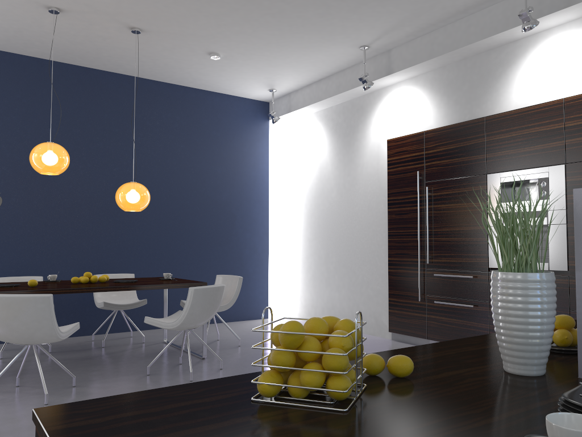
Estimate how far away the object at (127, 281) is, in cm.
522.1
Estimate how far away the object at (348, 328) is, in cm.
107.5
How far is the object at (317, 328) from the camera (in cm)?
107.0
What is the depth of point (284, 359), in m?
0.99
